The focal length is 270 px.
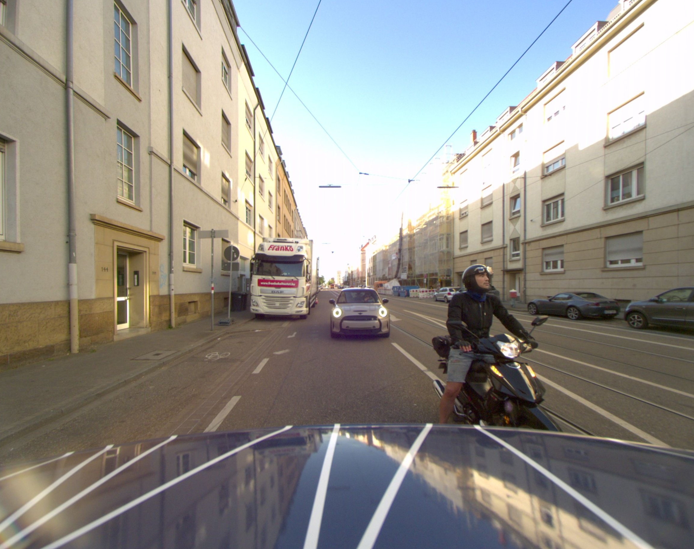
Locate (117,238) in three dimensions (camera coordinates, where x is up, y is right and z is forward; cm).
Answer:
(89, -581, 674)

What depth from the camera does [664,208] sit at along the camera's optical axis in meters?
12.5

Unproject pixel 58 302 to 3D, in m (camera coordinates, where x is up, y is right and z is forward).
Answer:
(-0.57, -5.70, 5.14)

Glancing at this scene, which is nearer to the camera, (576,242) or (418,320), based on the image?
(418,320)

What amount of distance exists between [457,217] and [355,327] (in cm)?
2810

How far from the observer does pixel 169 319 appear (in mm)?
8713

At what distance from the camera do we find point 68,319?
204 inches

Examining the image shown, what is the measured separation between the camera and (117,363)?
5268 mm

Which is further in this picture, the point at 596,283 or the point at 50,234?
the point at 596,283

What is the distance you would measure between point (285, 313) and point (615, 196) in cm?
1779

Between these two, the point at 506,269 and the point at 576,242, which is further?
the point at 506,269

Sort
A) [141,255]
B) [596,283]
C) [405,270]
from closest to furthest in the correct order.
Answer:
[141,255]
[596,283]
[405,270]

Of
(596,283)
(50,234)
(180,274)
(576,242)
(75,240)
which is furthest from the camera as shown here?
(576,242)

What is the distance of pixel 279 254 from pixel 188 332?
458 cm

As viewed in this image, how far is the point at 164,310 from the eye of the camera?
27.9ft

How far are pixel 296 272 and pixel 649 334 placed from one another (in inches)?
505

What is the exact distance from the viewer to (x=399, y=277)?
55412mm

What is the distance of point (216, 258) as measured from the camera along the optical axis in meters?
12.9

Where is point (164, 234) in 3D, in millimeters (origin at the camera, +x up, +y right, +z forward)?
(1291, -5992, 8777)

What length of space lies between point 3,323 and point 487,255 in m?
28.2

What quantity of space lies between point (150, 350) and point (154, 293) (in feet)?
8.20

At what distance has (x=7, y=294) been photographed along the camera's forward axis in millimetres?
4290

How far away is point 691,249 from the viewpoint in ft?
37.8
